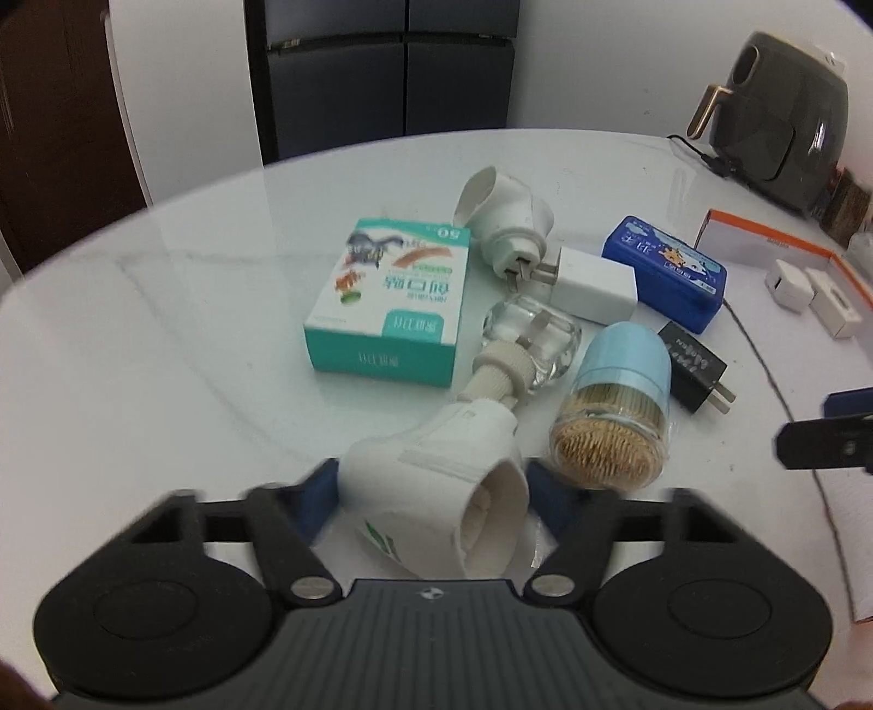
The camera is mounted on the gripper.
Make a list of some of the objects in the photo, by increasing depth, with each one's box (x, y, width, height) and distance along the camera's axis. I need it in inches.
black charger: [659, 321, 77, 93], 7.2 in
teal bandage box: [304, 218, 166, 169], 7.2 in
white charger: [531, 246, 106, 79], 8.4 in
blue box: [602, 216, 125, 118], 8.8 in
black refrigerator: [245, 0, 274, 164], 34.1 in

